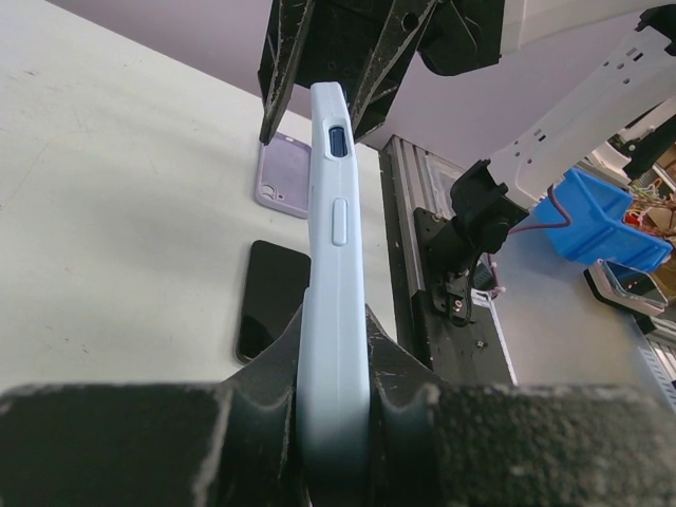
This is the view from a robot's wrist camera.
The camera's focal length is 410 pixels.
(1) If you measured from the camera, would the spot at pixel (410, 37) or the spot at pixel (433, 295) be closer?
Options: the spot at pixel (410, 37) | the spot at pixel (433, 295)
Solution: the spot at pixel (410, 37)
(2) Estimate, in the real 3D scene, the distance from the spot at pixel (154, 241) to the spot at pixel (410, 37).
Options: 30.1 cm | 63.0 cm
Solution: 30.1 cm
(3) Which one's nearer, the spot at pixel (338, 95) or the spot at pixel (157, 155)?
Options: the spot at pixel (157, 155) | the spot at pixel (338, 95)
Solution: the spot at pixel (338, 95)
(4) Find out if the spot at pixel (154, 241) is farther than 18 cm from the camera
Options: Yes | No
Solution: Yes
(5) Measure how far the spot at pixel (507, 61) and the spot at pixel (338, 95) are from each other.
Options: 112.0 cm | 66.4 cm
Solution: 66.4 cm
(6) What distance separates the spot at pixel (222, 37) from the camera?
Options: 132.6 cm | 32.7 cm | 65.8 cm | 267.0 cm
Solution: 65.8 cm
(7) Compute the norm of the vector from the spot at pixel (433, 295) to the spot at pixel (157, 155).
Options: 37.0 cm | 77.7 cm
Solution: 37.0 cm
